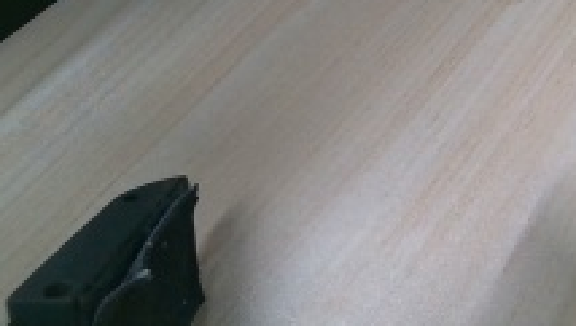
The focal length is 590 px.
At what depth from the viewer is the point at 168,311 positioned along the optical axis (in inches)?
3.22

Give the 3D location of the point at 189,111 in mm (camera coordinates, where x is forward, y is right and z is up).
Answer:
(126, -20, 11)

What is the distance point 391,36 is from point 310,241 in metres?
0.053

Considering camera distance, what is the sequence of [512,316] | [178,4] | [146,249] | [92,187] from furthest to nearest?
[178,4] → [92,187] → [512,316] → [146,249]

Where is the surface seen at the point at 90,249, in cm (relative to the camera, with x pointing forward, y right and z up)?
(7.2, -2.3, -1.0)

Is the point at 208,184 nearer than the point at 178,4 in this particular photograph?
Yes

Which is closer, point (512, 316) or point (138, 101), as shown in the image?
point (512, 316)

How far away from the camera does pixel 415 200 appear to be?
11.1cm

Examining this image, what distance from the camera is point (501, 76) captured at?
0.124 metres

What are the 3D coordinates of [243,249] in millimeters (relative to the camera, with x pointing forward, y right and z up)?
(110, -8, -16)

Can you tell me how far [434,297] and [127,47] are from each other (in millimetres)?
87

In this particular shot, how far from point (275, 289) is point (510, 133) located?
57 mm

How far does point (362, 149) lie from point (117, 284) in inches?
2.45

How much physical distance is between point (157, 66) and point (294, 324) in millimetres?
66

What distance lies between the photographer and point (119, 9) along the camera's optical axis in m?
0.143

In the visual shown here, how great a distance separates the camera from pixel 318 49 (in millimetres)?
132

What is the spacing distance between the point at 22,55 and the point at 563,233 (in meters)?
0.121

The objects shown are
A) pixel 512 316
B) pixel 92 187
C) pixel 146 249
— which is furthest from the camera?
pixel 92 187

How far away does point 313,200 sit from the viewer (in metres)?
0.113

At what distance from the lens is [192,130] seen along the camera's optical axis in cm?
12.4

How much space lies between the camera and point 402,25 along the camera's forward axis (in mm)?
134

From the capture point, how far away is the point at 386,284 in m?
0.104

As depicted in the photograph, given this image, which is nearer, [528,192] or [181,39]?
[528,192]
